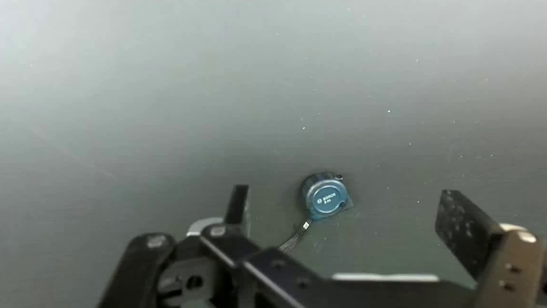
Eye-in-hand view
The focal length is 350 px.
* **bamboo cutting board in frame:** NO
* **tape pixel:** column 327, row 197
